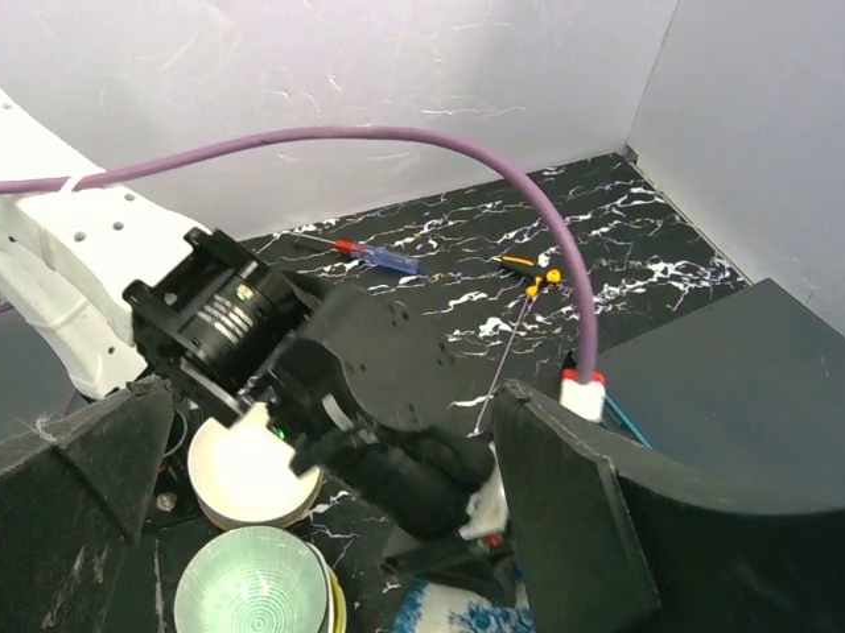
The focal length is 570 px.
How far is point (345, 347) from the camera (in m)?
0.237
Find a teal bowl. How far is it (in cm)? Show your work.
Pixel: (252, 587)
Edge pixels: (181, 579), (326, 579)
Size in the image = 326 − 181 = 145 px
Real size ≈ 10.8 cm
Depth = focal length × real size / size in the image = 570 × 10.8 / 145 = 42.5 cm
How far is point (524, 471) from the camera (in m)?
0.120
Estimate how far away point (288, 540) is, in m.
0.447
